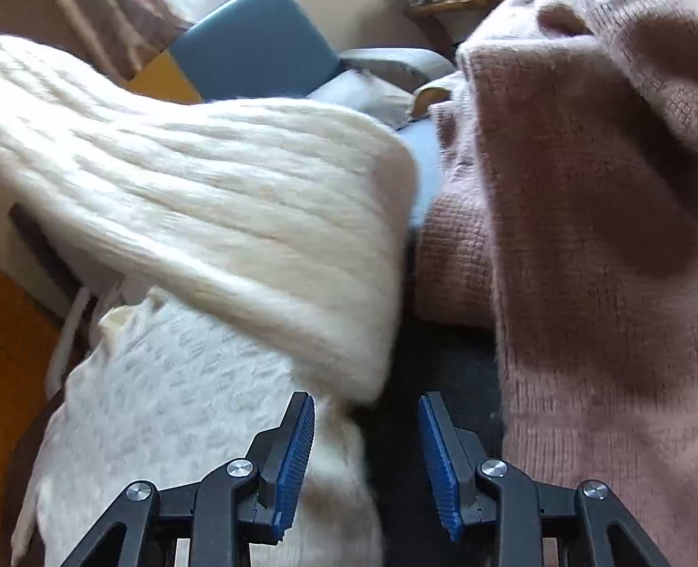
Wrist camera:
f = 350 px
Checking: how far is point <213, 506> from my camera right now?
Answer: around 6.1cm
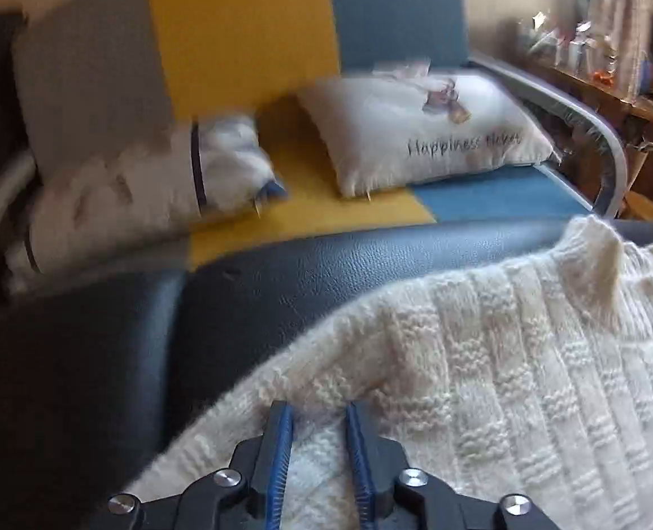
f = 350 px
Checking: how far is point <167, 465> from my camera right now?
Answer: around 10.3cm
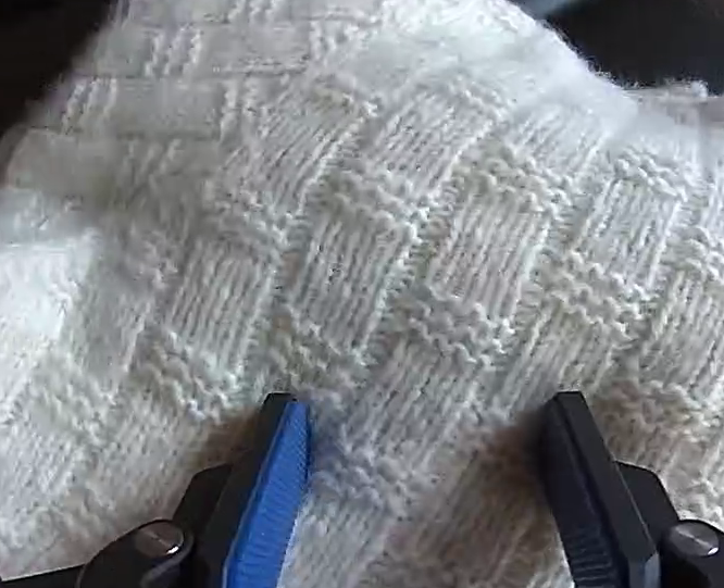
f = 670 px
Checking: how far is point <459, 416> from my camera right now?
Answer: around 12.4cm
